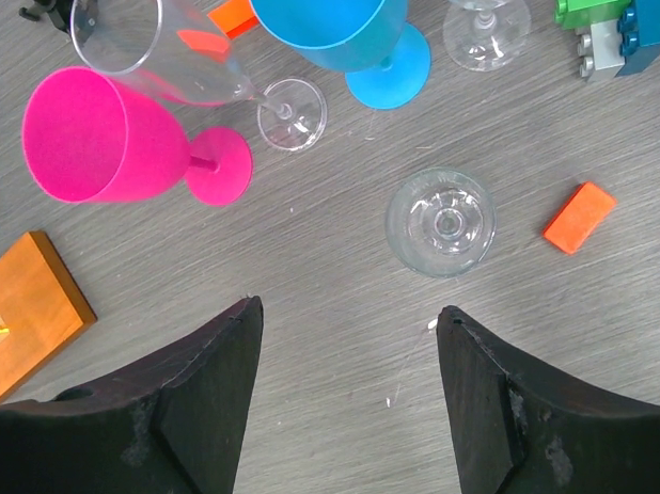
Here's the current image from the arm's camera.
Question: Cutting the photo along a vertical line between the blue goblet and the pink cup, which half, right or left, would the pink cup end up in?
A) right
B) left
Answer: B) left

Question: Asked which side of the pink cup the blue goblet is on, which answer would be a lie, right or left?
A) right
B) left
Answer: B) left

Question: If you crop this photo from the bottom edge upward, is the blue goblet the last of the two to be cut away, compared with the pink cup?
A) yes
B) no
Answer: A) yes

